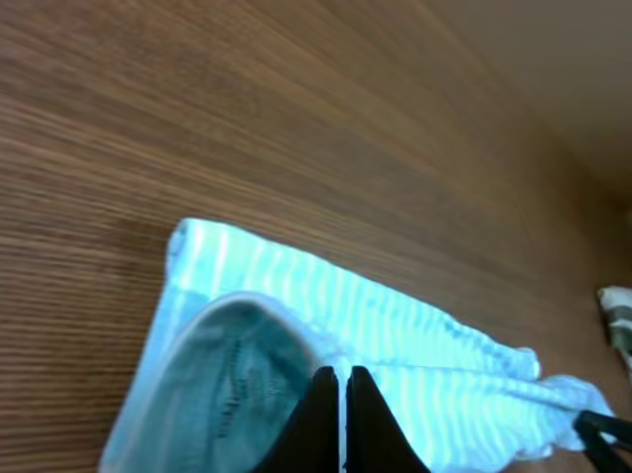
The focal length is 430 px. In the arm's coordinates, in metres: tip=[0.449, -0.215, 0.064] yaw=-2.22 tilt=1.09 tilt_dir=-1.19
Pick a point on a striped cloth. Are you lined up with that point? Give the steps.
Striped cloth: at (485, 415)
Spot straight below the gripper: (207, 396)
Gap right in the picture ~ 0.149 m
Gap up in the picture ~ -0.005 m
Picture right, in the arm's axes = (cos(yaw), sin(yaw)) = (cos(-2.22), sin(-2.22)) = (-0.605, -0.797)
Picture up, in the arm's axes = (-sin(yaw), cos(yaw)) = (0.797, -0.605)
Move = gap right * picture right + gap up * picture up = 0.149 * (-0.605, -0.797) + (-0.005) * (0.797, -0.605) = (-0.094, -0.116) m
Target = tip + move = (0.449, -0.215) + (-0.094, -0.116) = (0.355, -0.331) m
Length of the move = sqrt((-0.094)**2 + (-0.116)**2) = 0.149 m
Lined up (within 0.02 m)? 0.149 >= 0.02, so no
